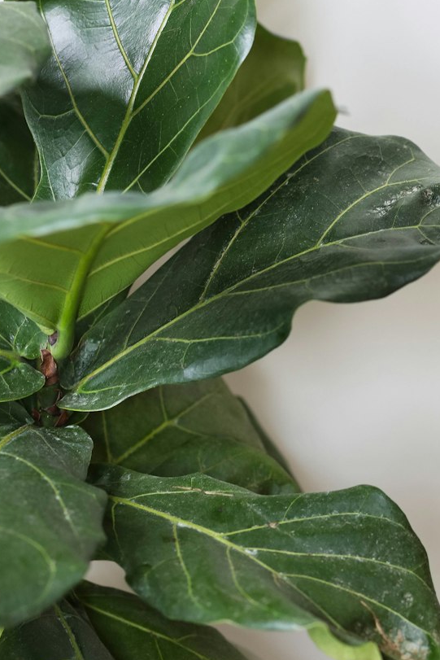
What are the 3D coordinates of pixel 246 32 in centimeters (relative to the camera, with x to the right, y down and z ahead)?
(2, -19, 65)

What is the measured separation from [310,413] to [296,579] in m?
0.49

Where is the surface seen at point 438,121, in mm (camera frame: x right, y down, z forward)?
(224, -212, 1009)

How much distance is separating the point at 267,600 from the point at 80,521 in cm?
11

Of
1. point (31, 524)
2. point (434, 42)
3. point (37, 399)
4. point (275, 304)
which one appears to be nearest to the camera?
point (31, 524)

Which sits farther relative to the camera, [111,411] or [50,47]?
[111,411]

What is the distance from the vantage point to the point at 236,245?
0.70 meters

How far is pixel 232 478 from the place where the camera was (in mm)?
809

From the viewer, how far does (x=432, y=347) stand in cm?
104

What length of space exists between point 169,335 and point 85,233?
124mm

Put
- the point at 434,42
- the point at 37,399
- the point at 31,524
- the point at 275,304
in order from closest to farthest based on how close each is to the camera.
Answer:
the point at 31,524, the point at 275,304, the point at 37,399, the point at 434,42

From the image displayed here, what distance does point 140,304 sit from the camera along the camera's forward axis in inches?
27.8

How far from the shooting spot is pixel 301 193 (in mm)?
705

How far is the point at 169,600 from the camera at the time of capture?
0.54 meters

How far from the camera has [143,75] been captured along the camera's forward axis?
695 millimetres

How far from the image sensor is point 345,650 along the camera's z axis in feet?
1.66

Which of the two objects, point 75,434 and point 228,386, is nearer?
point 75,434

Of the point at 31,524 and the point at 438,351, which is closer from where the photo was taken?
the point at 31,524

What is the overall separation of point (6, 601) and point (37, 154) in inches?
17.9

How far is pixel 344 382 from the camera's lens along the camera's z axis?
41.5 inches

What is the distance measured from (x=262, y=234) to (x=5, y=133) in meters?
0.28

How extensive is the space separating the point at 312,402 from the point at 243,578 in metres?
0.52

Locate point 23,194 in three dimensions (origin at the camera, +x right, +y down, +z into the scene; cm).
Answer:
(-17, -12, 84)
